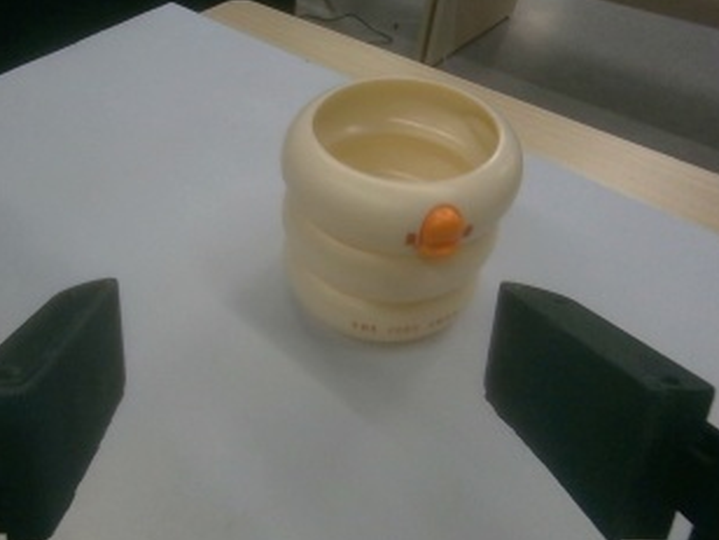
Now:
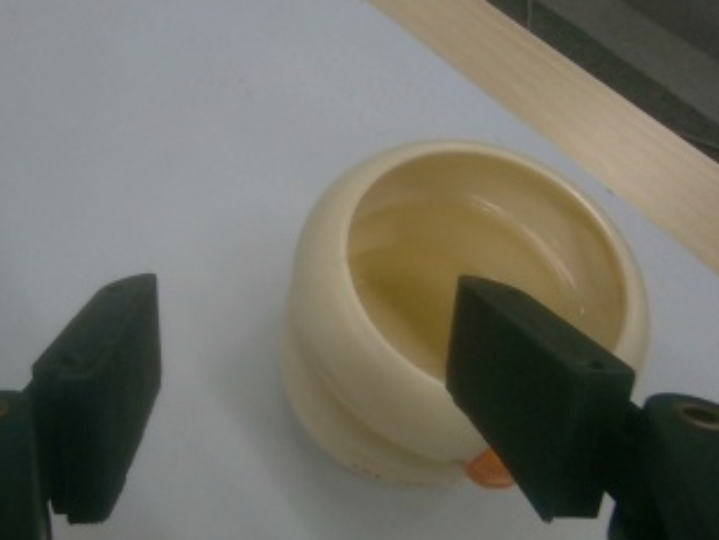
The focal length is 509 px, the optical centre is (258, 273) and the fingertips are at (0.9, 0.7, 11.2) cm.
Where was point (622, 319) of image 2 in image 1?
[498, 146]
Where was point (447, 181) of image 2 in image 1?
[370, 111]
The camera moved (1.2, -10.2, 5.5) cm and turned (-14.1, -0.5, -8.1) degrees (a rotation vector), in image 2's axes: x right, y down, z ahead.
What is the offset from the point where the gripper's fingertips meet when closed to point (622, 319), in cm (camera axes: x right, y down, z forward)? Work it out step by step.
Same point in image 1: (498, 146)
Lens distortion: small
With the camera's turn undone = (498, 146) rotated by (14.1, 0.5, 8.1) degrees = (552, 41)
Parallax in y = 41 - 319 = -278 px
Pixels from centre = 41 - 273 = -232 px
Depth = (focal length × move down - pixels from centre × move ahead) / parallax = (509 × (-10.2) - (-232) × 5.5) / (-278) = (-5191.8 - (-1276)) / (-278) = -3915.8 / (-278) = 14.1 cm
Right of the camera = (x - centre x) × depth / focal length = (622 - 258) × 14.1 / 509 = 10.1 cm
Down from the camera = (y - centre y) × depth / focal length = (319 - 273) × 14.1 / 509 = 1.3 cm
From the fingertips = (right, down, depth) - fingertips = (10.1, 1.3, 14.1) - (0.9, 0.7, 11.2) = (9.2, 0.6, 2.9) cm
Between the fingers? no
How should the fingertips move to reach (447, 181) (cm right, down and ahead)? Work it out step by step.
Same point in image 1: (370, 111)
Lens distortion: small
With the camera's turn undone = (370, 111) rotated by (14.1, 0.5, 8.1) degrees = (422, -21)
Parallax in y = -21 - 181 = -202 px
Pixels from centre = -21 - 273 = -294 px
Depth = (focal length × move down - pixels from centre × move ahead) / parallax = (509 × (-10.2) - (-294) × 5.5) / (-202) = (-5191.8 - (-1617)) / (-202) = -3574.8 / (-202) = 17.7 cm
Right of the camera = (x - centre x) × depth / focal length = (447 - 258) × 17.7 / 509 = 6.6 cm
Down from the camera = (y - centre y) × depth / focal length = (181 - 273) × 17.7 / 509 = -3.2 cm
From the fingertips = (right, down, depth) - fingertips = (6.6, -3.2, 17.7) - (0.9, 0.7, 11.2) = (5.7, -3.9, 6.5) cm
Between the fingers? no
